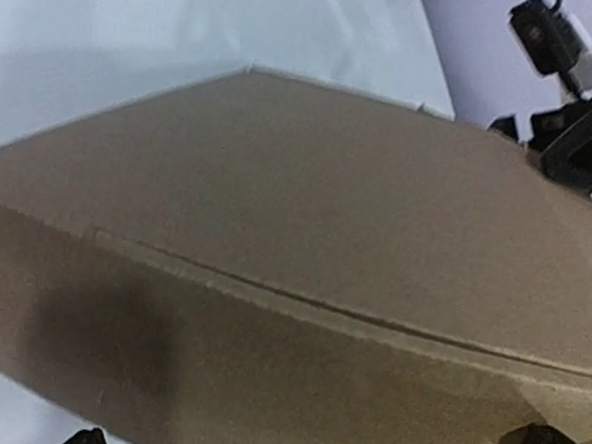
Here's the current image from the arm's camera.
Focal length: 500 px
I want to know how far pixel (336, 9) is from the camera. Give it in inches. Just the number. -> 23.3
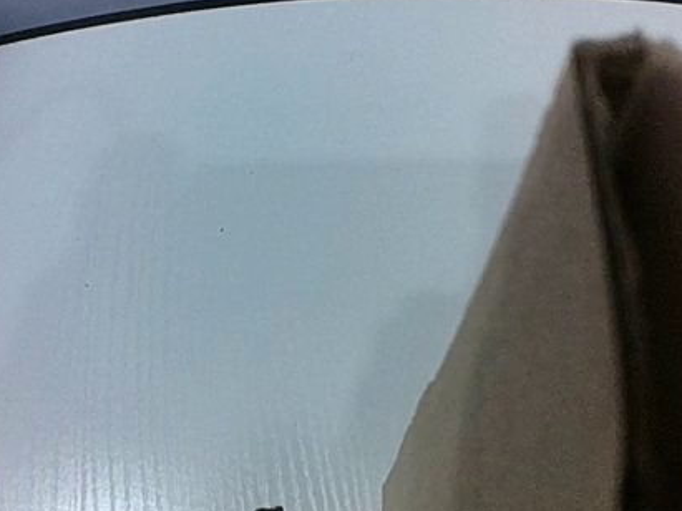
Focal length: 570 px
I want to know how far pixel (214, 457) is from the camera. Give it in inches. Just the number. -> 7.3
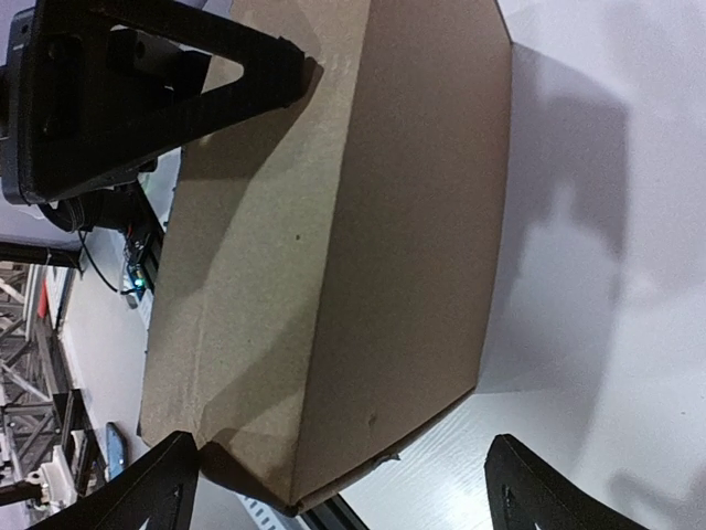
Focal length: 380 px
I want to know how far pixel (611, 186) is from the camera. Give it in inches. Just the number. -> 7.5
